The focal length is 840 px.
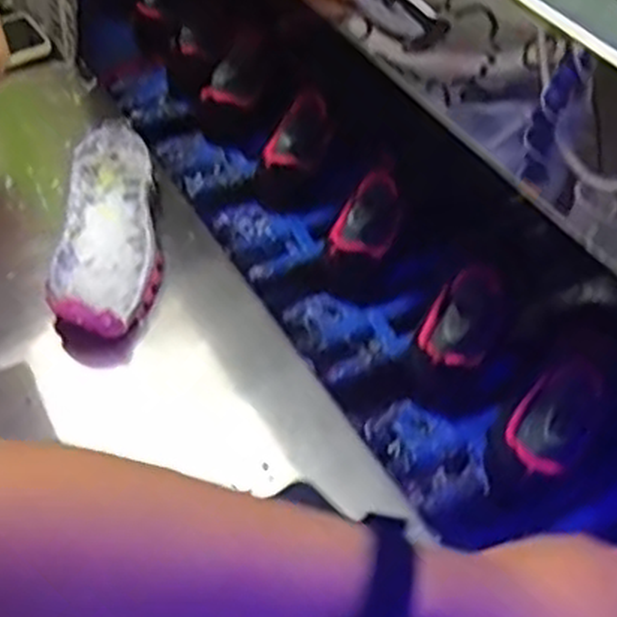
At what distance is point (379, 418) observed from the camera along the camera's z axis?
69.7 cm

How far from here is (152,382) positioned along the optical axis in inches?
27.61

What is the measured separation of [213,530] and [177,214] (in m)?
0.51

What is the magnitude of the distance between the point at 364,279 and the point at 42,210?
328 millimetres

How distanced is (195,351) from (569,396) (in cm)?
30.3

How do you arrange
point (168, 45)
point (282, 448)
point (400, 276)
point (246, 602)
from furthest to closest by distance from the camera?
point (168, 45) → point (400, 276) → point (282, 448) → point (246, 602)

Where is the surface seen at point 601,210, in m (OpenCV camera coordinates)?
(0.321, -0.107, 0.936)

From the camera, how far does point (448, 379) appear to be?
711mm

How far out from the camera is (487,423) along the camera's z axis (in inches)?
26.90

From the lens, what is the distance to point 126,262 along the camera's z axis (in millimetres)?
756

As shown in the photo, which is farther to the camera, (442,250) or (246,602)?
(442,250)

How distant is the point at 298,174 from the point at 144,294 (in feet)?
0.72

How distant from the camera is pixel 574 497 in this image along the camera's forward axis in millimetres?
637

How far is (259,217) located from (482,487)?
0.36 meters

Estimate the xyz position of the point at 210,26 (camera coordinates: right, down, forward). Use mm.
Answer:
(-110, -316, 954)

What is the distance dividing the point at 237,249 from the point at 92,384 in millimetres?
219

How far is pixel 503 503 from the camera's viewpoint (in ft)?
2.12

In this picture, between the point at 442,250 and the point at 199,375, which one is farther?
the point at 442,250

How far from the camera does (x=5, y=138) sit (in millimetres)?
1079

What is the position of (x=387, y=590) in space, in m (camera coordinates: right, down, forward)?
(0.032, 0.114, 0.335)

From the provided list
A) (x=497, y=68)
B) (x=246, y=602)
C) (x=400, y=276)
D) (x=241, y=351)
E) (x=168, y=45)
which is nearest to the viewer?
(x=246, y=602)

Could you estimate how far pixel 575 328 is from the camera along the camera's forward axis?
68.9 centimetres

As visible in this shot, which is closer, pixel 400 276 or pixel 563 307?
pixel 563 307
